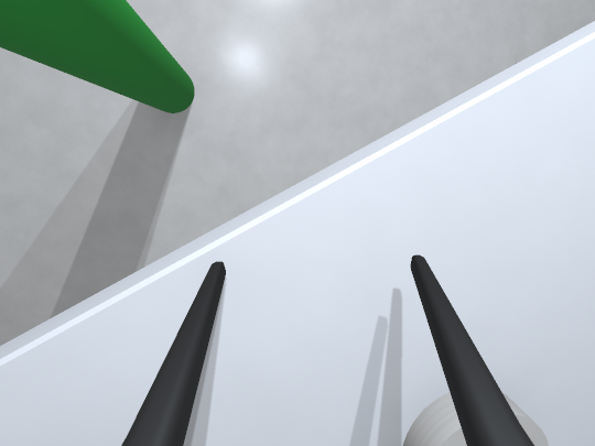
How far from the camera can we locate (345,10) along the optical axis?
71.2 centimetres

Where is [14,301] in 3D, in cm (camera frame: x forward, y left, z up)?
(75.3, 57.2, -15.6)

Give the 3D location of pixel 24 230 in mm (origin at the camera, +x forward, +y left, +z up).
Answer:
(725, 536, -12)

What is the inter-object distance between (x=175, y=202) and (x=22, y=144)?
0.29 metres

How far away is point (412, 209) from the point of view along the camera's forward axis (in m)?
0.15

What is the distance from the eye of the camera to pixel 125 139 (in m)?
0.71

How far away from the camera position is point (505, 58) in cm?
78.2

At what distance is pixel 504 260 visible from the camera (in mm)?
162

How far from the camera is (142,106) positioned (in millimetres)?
702

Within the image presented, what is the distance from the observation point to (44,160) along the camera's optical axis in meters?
0.70

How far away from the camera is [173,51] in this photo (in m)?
0.69

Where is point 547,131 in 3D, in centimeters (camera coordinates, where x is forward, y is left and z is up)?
(15.0, -11.3, 4.2)

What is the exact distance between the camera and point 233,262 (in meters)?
0.14
